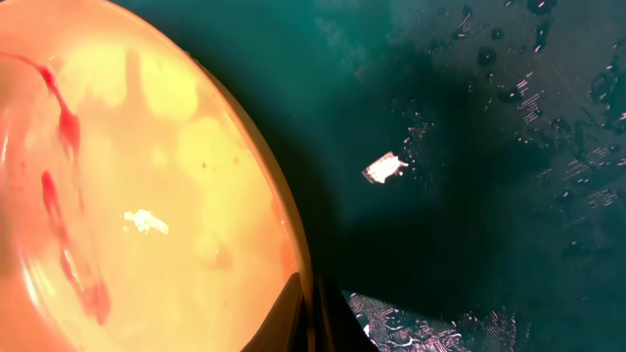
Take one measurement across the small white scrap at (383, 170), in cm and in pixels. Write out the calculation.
Actual size ≈ 1.0 cm
Opposite edges: (369, 180), (399, 160)
Size in the image = sqrt((399 - 369)^2 + (180 - 160)^2) = 36 px
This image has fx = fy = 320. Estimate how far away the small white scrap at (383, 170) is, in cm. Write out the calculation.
Distance = focal length * actual size / size in the image = 320 * 1.0 / 36 = 8.9 cm
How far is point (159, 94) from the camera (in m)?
0.103
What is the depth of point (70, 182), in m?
0.126
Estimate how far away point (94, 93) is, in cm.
11.2
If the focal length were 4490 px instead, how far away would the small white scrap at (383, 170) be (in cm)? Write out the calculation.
Distance = focal length * actual size / size in the image = 4490 * 1.0 / 36 = 124.7 cm
